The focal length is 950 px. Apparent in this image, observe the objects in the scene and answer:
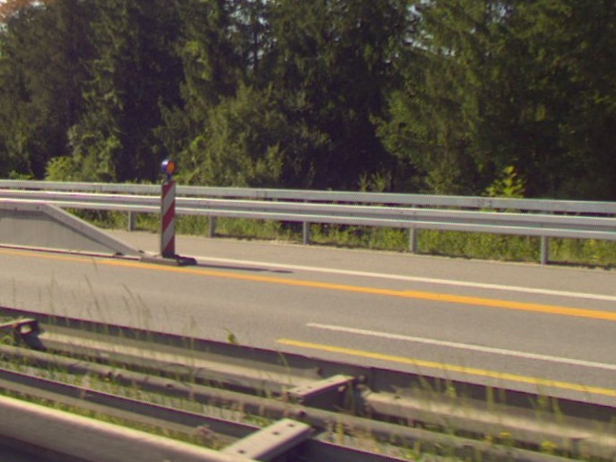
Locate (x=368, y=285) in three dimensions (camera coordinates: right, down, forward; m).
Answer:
(0.69, 0.63, 12.21)

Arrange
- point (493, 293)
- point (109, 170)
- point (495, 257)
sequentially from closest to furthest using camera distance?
point (493, 293) → point (495, 257) → point (109, 170)

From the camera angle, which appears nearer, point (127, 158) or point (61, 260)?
point (61, 260)

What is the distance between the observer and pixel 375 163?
47.0 metres

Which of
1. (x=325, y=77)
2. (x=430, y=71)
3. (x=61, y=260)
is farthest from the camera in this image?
(x=325, y=77)

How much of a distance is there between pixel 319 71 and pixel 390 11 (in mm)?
4816

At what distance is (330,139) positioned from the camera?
4605 centimetres

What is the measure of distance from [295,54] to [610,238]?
3436 cm

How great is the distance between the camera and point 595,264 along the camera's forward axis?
1524cm

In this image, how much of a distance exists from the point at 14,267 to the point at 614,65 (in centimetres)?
3277

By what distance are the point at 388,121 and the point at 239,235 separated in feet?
97.7

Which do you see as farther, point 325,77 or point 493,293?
point 325,77

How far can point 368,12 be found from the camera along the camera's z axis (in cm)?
4649

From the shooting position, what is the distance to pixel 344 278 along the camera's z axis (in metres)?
12.8

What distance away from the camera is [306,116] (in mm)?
45856

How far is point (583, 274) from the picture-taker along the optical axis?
45.3 ft

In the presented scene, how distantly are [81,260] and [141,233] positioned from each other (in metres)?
4.97

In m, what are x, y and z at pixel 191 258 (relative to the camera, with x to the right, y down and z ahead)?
(-1.79, 0.42, 14.67)

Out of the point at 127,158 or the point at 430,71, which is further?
the point at 127,158

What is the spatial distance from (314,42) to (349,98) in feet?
12.7

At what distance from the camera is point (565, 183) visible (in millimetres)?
46406

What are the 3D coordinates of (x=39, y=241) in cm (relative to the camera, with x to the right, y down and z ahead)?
(-433, 22, 1508)

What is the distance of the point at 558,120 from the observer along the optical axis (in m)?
46.5
